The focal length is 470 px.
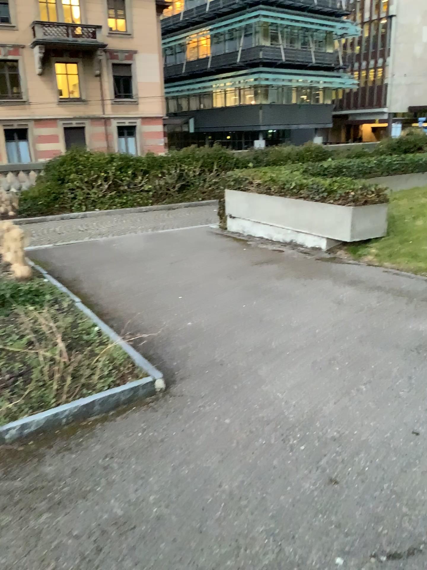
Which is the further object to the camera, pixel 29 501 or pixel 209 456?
pixel 209 456

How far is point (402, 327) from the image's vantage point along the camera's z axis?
3.46 m

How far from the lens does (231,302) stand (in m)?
4.16

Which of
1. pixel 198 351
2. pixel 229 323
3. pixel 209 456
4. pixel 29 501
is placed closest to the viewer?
pixel 29 501

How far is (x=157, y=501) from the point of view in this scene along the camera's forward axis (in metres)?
1.91

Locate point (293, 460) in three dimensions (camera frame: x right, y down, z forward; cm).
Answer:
(36, 81, 211)

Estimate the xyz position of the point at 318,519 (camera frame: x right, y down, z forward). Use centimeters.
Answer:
(40, 91, 180)

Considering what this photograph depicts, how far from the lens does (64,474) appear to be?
2084 millimetres

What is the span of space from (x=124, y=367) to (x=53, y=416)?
61cm

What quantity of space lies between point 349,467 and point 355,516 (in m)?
0.27

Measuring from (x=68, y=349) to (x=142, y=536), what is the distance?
1696mm

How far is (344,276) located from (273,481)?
3.03 meters

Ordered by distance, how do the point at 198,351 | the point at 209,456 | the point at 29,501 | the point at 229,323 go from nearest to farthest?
the point at 29,501 → the point at 209,456 → the point at 198,351 → the point at 229,323

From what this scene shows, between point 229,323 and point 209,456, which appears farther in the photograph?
point 229,323

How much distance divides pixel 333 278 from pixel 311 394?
221cm

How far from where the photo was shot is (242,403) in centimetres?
258

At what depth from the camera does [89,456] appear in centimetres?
219

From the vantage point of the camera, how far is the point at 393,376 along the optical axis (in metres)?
2.78

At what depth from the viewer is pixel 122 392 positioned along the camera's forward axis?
8.45 ft

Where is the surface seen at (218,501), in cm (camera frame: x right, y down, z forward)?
(2, 89, 190)

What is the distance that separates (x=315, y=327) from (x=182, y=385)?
1233 millimetres

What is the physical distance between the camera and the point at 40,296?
4109 mm
